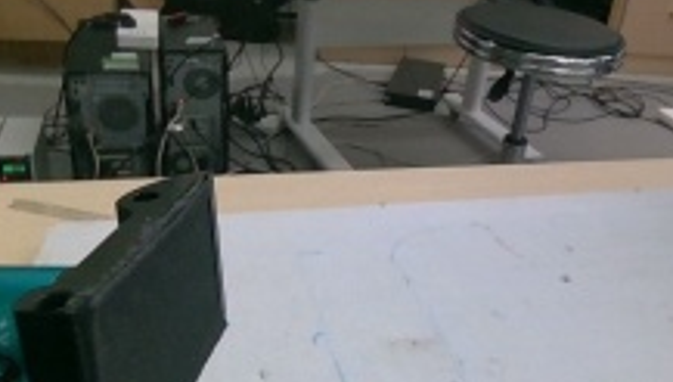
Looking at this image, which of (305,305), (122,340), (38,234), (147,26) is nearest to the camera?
(122,340)

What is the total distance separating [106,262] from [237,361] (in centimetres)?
24.0

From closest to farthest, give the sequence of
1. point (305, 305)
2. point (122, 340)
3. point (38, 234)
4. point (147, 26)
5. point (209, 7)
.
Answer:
1. point (122, 340)
2. point (305, 305)
3. point (38, 234)
4. point (147, 26)
5. point (209, 7)

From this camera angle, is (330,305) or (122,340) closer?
(122,340)

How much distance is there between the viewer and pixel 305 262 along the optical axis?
0.37 metres

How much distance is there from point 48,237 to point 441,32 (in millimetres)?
1832

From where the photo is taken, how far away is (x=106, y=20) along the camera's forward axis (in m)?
1.66

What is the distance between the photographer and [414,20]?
198.2cm

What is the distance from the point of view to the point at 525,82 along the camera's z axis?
4.214 feet

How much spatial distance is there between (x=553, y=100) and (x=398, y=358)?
2.42 meters

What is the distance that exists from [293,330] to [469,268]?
0.11 m

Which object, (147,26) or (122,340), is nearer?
(122,340)

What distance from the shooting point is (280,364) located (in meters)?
0.30

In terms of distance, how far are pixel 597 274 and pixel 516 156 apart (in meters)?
1.01

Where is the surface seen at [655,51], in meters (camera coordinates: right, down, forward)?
(1.449, -0.633, 2.910)

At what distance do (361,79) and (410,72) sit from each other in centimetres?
19.0

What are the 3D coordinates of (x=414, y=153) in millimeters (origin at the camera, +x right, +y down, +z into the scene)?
(238, -113, 2025)

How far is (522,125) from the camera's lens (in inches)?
52.33

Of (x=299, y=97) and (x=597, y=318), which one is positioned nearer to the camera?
(x=597, y=318)

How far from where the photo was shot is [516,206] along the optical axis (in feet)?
1.46

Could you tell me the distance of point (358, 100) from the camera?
93.21 inches

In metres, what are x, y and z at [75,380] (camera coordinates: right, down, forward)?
(-0.025, 0.018, 0.067)

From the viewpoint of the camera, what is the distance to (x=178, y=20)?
1.81 meters
